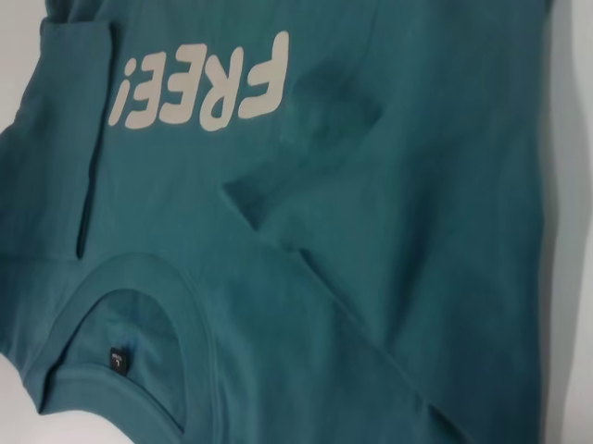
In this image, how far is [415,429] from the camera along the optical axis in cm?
20.3

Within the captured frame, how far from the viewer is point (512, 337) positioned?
0.626 feet

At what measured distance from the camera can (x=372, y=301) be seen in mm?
219

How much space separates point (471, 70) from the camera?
21.3cm

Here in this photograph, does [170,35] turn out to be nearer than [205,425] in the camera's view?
No

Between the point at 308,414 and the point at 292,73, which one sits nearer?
the point at 308,414

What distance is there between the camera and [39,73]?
48.6 centimetres

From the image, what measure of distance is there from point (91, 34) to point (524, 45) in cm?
35.5

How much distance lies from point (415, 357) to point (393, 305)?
0.067 feet

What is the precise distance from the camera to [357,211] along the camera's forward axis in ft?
0.759

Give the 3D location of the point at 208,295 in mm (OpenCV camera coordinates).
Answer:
(-50, 38, 303)

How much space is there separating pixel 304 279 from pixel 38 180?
31.6cm

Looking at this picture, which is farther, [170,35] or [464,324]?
[170,35]

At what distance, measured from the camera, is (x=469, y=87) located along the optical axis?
212mm

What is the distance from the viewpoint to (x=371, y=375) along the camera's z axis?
22.4 cm

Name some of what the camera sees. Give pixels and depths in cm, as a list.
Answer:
- collar [140, 324]: 33.9 cm

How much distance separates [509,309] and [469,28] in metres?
0.108

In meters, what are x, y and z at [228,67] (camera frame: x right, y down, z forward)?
(-0.044, -0.095, 0.339)
